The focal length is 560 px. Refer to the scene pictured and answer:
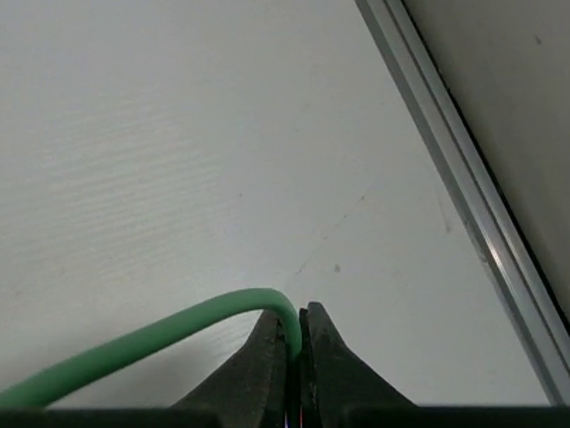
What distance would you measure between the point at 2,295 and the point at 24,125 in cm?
7.0

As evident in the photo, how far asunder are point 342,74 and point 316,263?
0.100 m

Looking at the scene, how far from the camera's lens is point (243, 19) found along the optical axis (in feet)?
0.904

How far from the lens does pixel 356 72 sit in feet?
0.931

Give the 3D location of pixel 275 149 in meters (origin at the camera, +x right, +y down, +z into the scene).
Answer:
(-0.004, -0.030, 0.259)

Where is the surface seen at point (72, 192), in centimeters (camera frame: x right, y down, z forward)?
(-8.5, -0.8, 22.5)

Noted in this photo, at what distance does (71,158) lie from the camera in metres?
0.229

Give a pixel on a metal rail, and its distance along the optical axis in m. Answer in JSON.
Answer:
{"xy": [449, 139], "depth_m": 0.296}

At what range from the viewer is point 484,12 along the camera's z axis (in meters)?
0.316

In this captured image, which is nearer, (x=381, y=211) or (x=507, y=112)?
(x=381, y=211)

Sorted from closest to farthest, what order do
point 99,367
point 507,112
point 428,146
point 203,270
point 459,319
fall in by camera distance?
point 99,367
point 203,270
point 459,319
point 428,146
point 507,112

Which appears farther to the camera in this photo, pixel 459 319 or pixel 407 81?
pixel 407 81

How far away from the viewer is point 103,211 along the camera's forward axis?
0.226 meters

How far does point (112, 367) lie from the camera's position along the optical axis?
20.7 centimetres

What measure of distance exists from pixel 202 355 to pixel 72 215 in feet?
0.248

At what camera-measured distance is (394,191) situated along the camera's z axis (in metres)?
0.268

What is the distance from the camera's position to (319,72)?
278mm

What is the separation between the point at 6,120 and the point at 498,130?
10.28 inches
